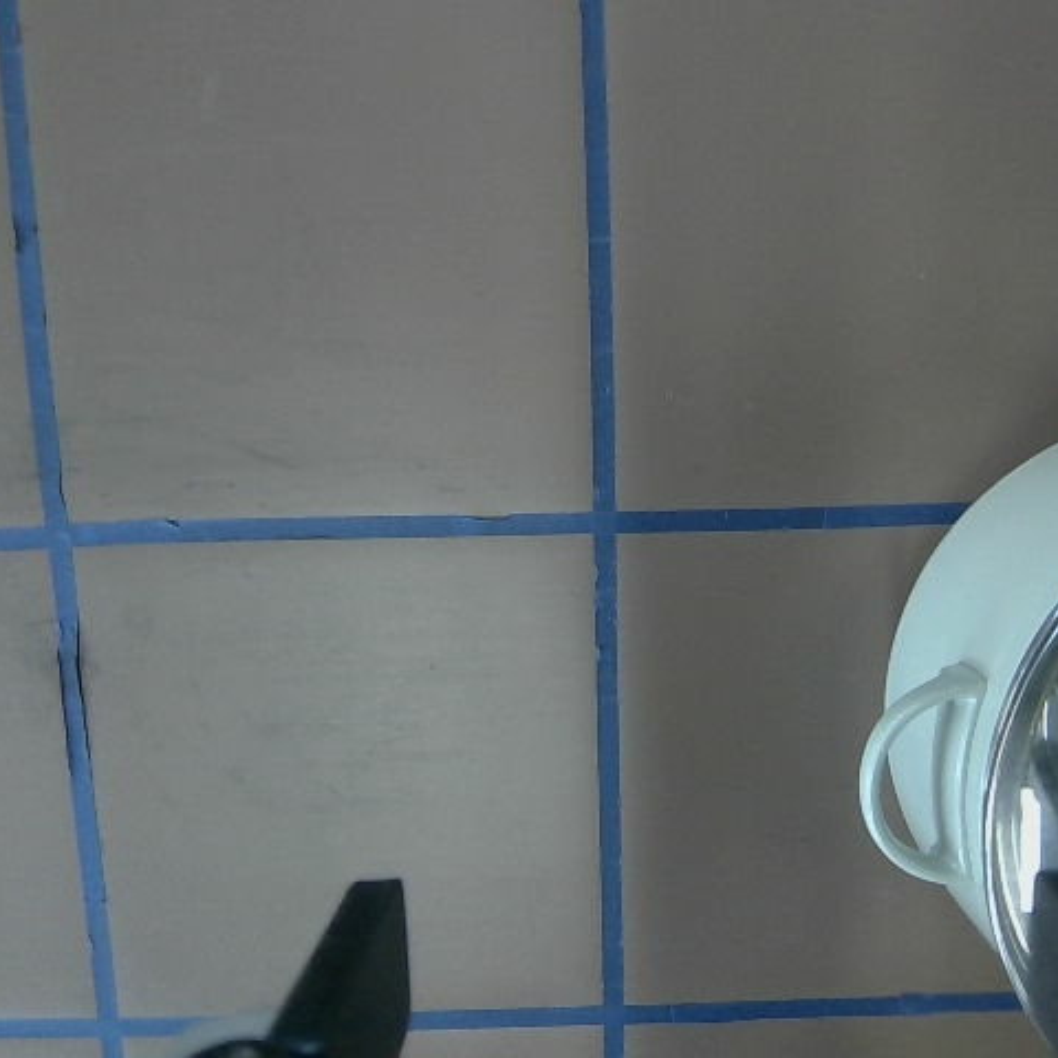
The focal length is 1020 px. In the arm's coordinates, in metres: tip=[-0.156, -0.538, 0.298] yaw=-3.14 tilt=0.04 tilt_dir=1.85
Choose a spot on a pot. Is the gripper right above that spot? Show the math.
Pot: pixel (992, 743)
Where the gripper would land: (651, 568)
Offset right in the picture ~ 0.105 m
Offset up in the picture ~ -0.034 m
Picture right, in the arm's axes = (cos(yaw), sin(yaw)) = (cos(-3.14), sin(-3.14)) = (-1.000, -0.002)
Picture up, in the arm's axes = (-sin(yaw), cos(yaw)) = (0.002, -1.000)
Move = offset right * picture right + offset up * picture up = 0.105 * (-1.000, -0.002) + (-0.034) * (0.002, -1.000) = (-0.105, 0.034) m
New position = tip + move = (-0.156, -0.538) + (-0.105, 0.034) = (-0.261, -0.504) m
Distance to move = sqrt((-0.105)**2 + 0.034**2) = 0.110 m
Lined up (within 0.02 m)? 0.110 >= 0.02, so no
